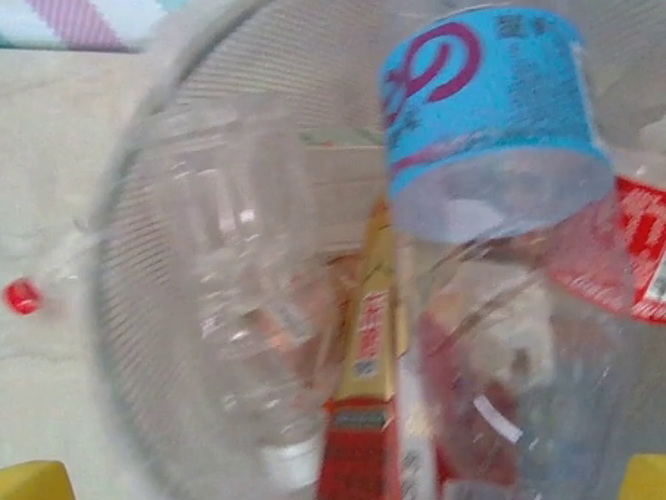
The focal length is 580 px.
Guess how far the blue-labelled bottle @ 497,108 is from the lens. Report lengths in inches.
about 6.3 inches
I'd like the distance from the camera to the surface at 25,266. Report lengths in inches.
about 23.3 inches
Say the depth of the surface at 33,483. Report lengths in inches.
about 3.2 inches
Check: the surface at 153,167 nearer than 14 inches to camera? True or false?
true
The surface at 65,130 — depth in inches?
about 25.6 inches
